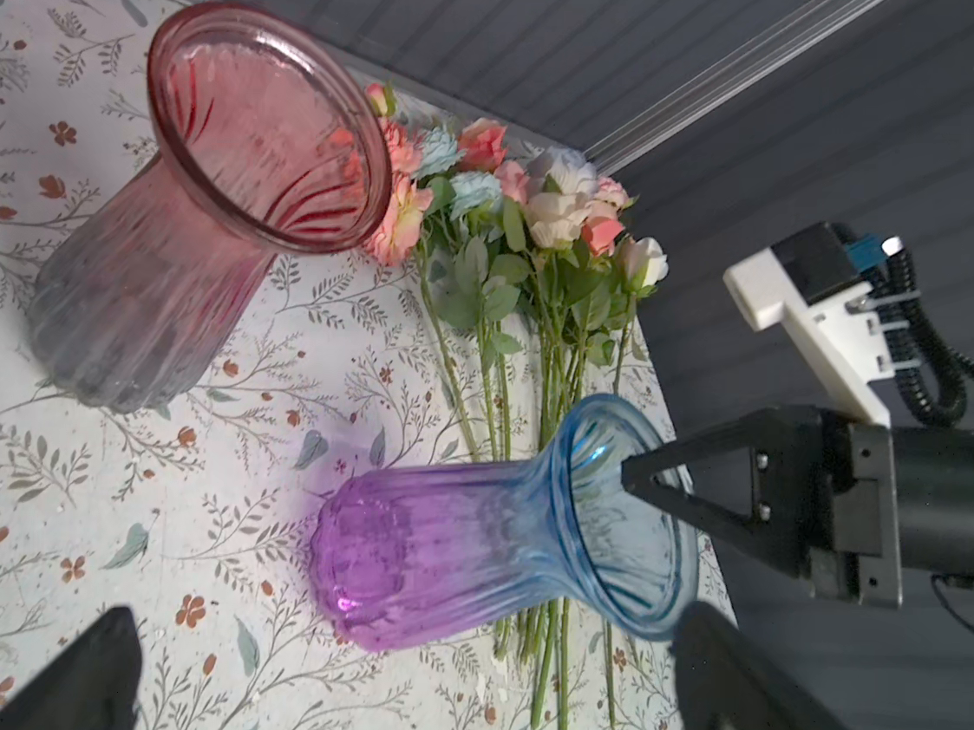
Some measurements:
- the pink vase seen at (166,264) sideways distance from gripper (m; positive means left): 0.099
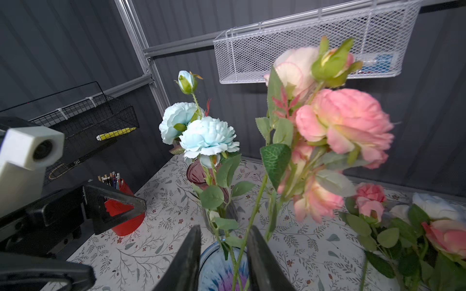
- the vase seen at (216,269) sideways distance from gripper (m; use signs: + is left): 0.011
